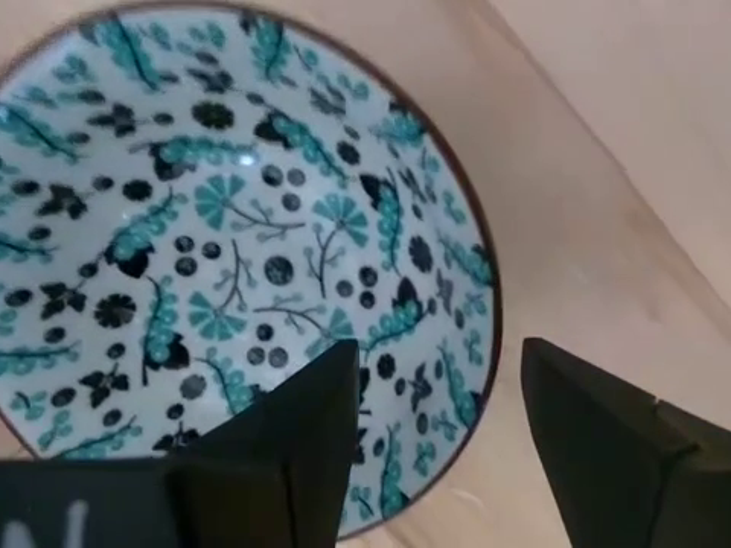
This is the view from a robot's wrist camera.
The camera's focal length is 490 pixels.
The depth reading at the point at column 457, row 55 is 13.6 cm.
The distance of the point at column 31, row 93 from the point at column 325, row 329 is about 8.9 cm.
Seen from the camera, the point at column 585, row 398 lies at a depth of 7.5 cm.
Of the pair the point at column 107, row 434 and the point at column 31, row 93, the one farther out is the point at column 107, row 434.
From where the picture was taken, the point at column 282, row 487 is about 5.7 cm away.
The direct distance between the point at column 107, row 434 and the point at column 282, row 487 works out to 9.2 cm.
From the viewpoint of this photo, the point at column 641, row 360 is 14.9 cm away.
